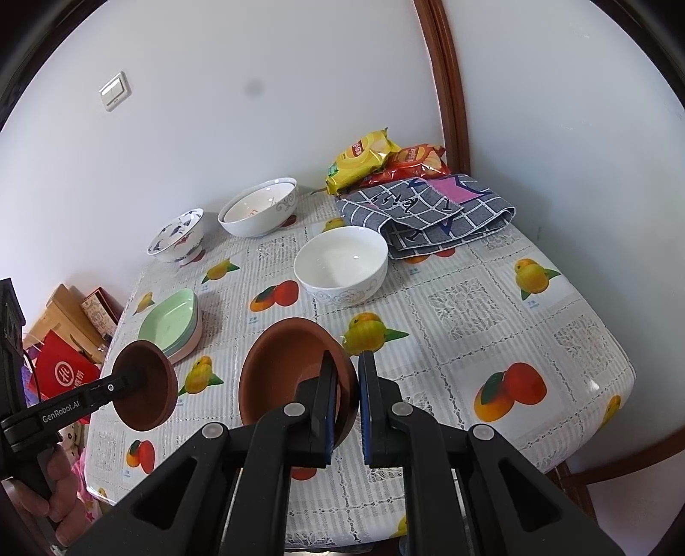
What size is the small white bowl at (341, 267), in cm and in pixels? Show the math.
Physical size ≈ 12.2 cm
Opposite edges: (293, 264), (387, 267)
Size in the image = √((387 − 293)² + (267 − 264)²) = 94 px
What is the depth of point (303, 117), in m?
0.53
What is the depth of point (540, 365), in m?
0.22
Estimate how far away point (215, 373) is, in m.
0.32
